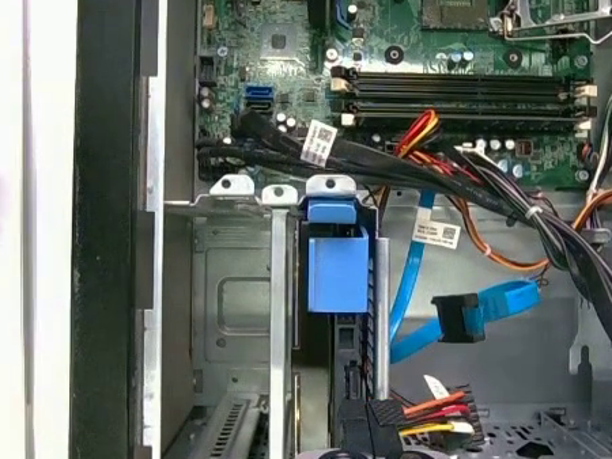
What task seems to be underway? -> Servicing or assembling a desktop computer.
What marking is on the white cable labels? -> They have small printed text and a square black-and-white code.
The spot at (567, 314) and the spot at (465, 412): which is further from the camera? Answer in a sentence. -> The spot at (567, 314) is farther.
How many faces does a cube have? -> A cube has six faces.
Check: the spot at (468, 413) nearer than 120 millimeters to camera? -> No
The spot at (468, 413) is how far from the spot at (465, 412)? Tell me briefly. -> About 2 millimeters apart.
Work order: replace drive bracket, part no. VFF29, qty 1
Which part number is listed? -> VFF29
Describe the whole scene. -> An open computer case is seen from above, with a green circuit board and black memory slots at the top. Bundled black and coloured cables cross the middle, above a metal drive bay with blue plastic parts. Flat blue cables and a black connector lie on the grey metal floor to the right.
